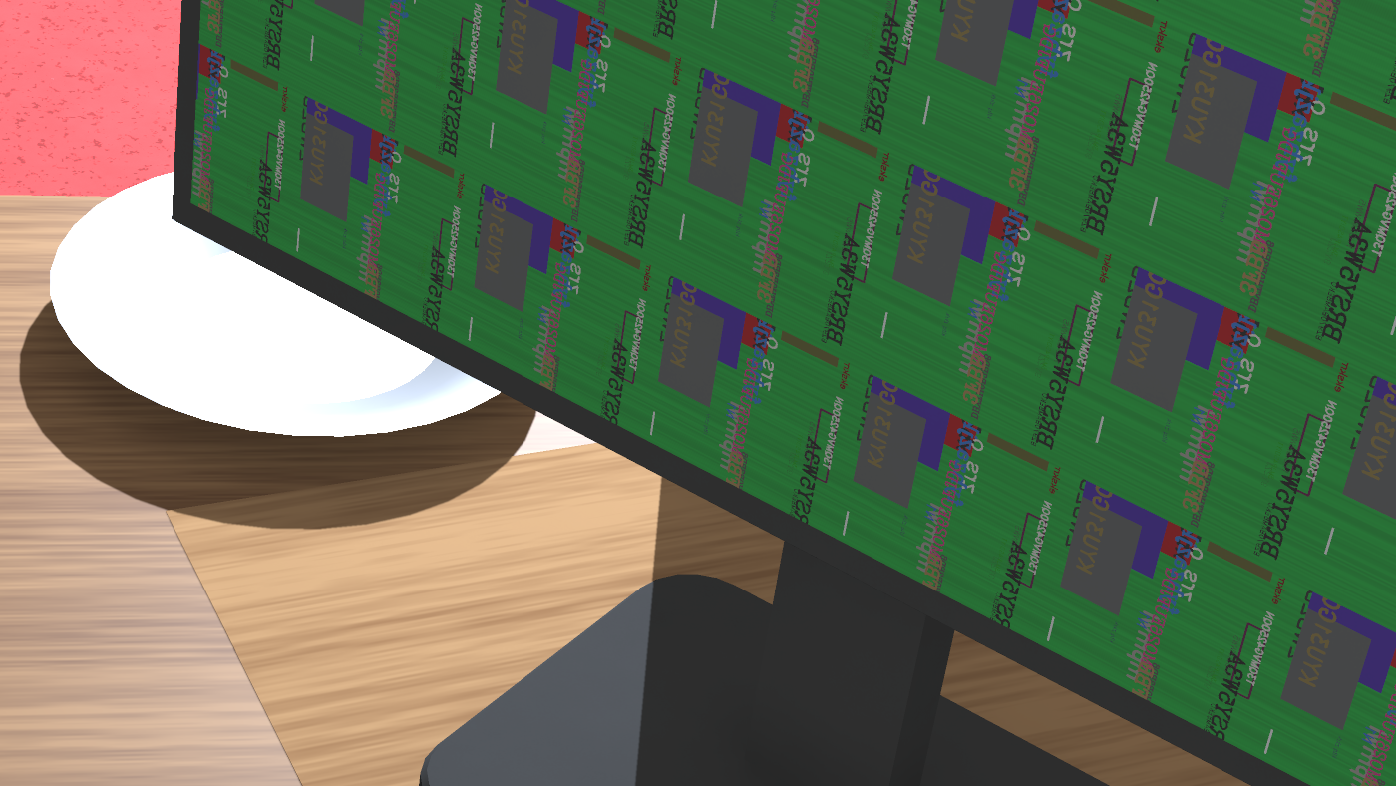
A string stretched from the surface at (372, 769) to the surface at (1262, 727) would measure 310 millimetres.
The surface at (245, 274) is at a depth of 1339 millimetres.
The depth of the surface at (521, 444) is 1274 millimetres.
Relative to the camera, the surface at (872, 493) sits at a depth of 1026 millimetres.
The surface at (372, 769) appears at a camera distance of 1110 millimetres.
